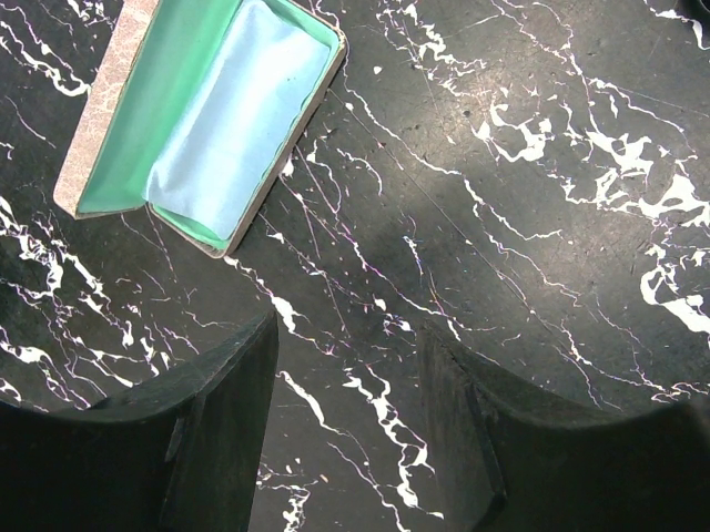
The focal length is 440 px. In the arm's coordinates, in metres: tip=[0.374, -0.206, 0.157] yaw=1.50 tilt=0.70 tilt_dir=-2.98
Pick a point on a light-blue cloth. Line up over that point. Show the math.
Light-blue cloth: pixel (213, 163)
Where the gripper would land: (385, 257)
Error right in the image: about -0.112 m
Error up in the image: about 0.059 m
Image right, in the arm's axes = (cos(yaw), sin(yaw)) = (cos(1.50), sin(1.50)) = (0.071, 0.997)
Image up, in the arm's axes = (-sin(yaw), cos(yaw)) = (-0.997, 0.071)
Move = error right * image right + error up * image up = -0.112 * (0.071, 0.997) + 0.059 * (-0.997, 0.071) = (-0.067, -0.107) m
Goal = tip + move = (0.374, -0.206) + (-0.067, -0.107) = (0.307, -0.313) m
Distance to move = sqrt((-0.067)^2 + (-0.107)^2) = 0.126 m
Lined up to begin with (within 0.02 m)? 0.126 >= 0.02, so no
